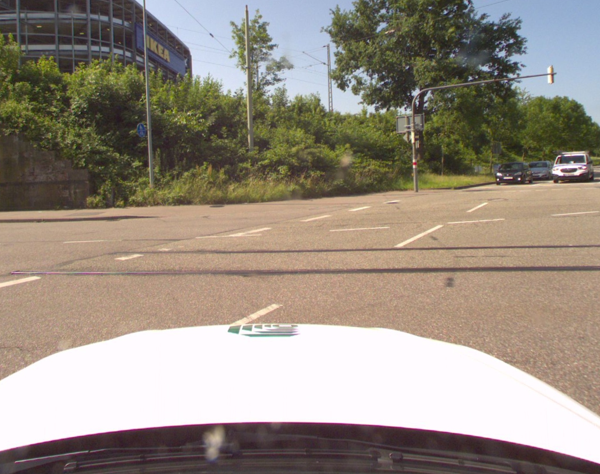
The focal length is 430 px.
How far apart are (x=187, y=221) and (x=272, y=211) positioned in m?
3.70

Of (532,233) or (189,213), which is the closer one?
(532,233)

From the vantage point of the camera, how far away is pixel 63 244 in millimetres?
9142

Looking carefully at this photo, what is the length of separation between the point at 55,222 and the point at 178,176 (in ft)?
19.8

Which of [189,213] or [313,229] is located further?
[189,213]

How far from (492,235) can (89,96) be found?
61.3ft

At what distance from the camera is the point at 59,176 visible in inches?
682

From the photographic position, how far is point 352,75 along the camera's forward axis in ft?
128

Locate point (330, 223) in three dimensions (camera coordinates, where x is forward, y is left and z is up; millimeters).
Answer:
(11382, -750, 374)

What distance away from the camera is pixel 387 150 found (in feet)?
104

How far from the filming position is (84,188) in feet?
56.8

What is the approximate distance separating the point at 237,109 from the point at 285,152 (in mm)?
9783

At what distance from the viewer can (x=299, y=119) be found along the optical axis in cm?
3206

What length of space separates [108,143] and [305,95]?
2369 centimetres

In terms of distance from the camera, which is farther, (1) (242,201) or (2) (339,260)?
(1) (242,201)

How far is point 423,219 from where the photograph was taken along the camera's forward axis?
38.0ft

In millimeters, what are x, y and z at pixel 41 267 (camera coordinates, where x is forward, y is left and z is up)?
(6988, 4344, -512)

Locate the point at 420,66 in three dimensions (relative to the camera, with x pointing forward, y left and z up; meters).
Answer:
(33.84, -9.64, 13.49)

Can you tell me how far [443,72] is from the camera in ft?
105

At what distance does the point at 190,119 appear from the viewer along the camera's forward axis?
19894 mm

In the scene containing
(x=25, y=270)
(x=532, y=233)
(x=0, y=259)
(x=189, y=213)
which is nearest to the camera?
(x=25, y=270)

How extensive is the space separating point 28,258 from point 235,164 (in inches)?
539

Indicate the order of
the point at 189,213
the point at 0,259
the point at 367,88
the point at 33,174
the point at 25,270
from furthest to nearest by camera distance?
the point at 367,88 → the point at 33,174 → the point at 189,213 → the point at 0,259 → the point at 25,270
